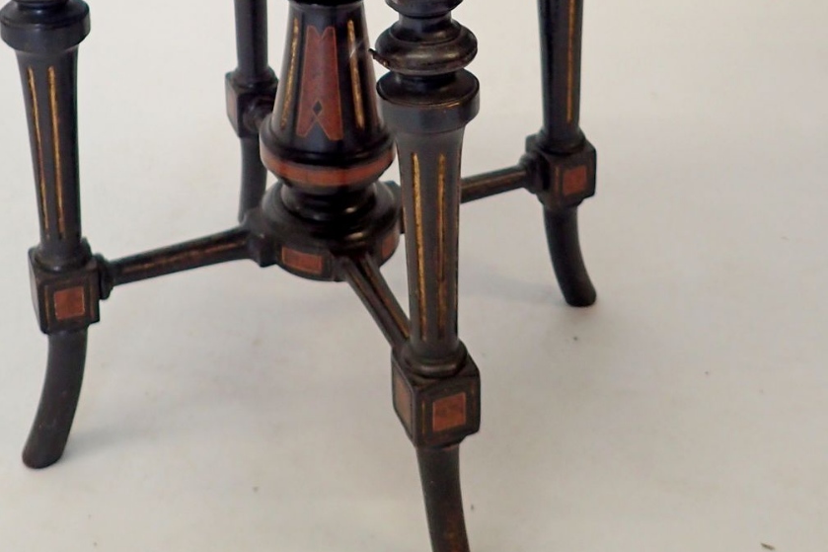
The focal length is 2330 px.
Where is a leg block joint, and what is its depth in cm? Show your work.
Location: (436, 404)
Edges: (393, 390), (480, 416)
Span in pixels = √((480 − 393)² + (416 − 390)²) = 91 px
Actual span ≈ 5.0 cm
Depth = focal length × actual span / span in pixels = 2330 × 5.0 / 91 = 128.0 cm
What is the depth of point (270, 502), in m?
1.38
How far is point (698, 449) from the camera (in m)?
1.41
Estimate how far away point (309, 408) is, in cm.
146.2
